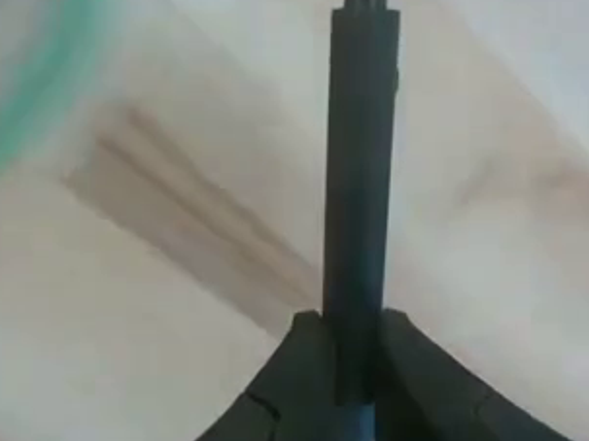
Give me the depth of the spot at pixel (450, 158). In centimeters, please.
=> 15.6 centimeters from the camera.
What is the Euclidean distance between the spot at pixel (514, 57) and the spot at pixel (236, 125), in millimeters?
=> My estimate is 71 millimeters.
